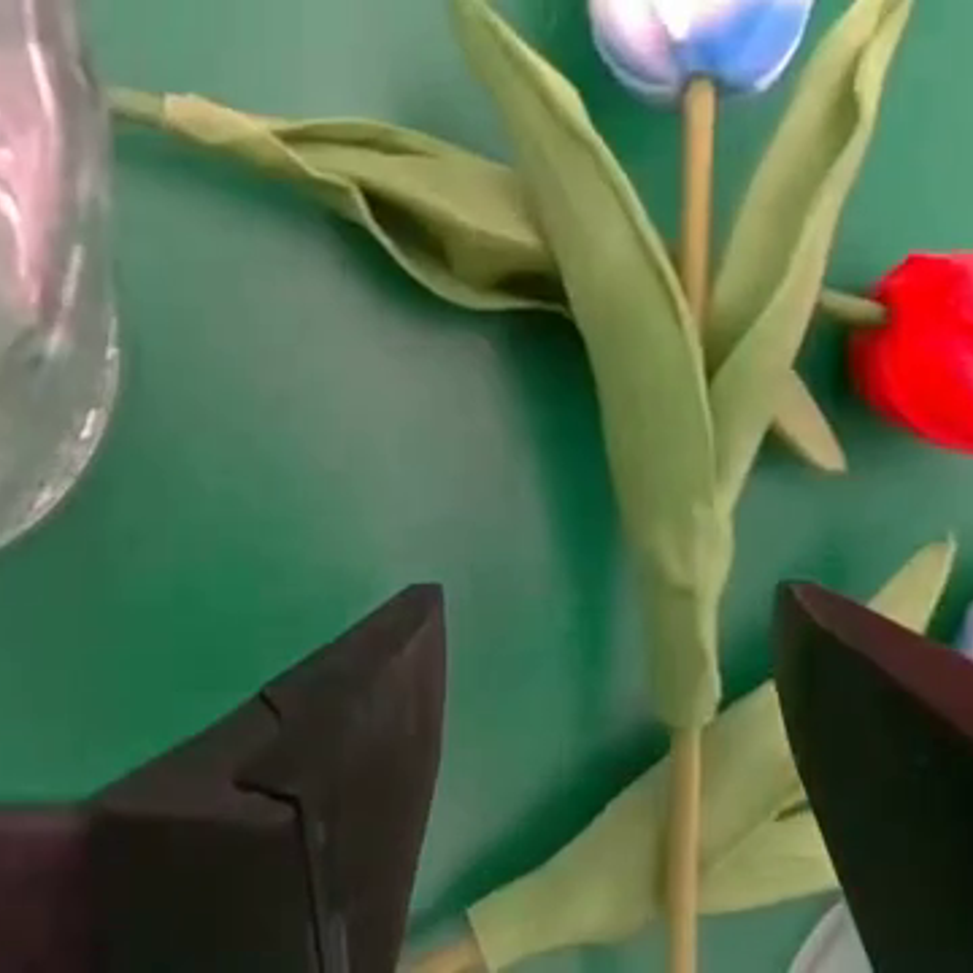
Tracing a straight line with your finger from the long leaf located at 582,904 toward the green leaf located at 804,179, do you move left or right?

Right.

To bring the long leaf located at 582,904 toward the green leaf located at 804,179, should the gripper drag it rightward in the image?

Yes.

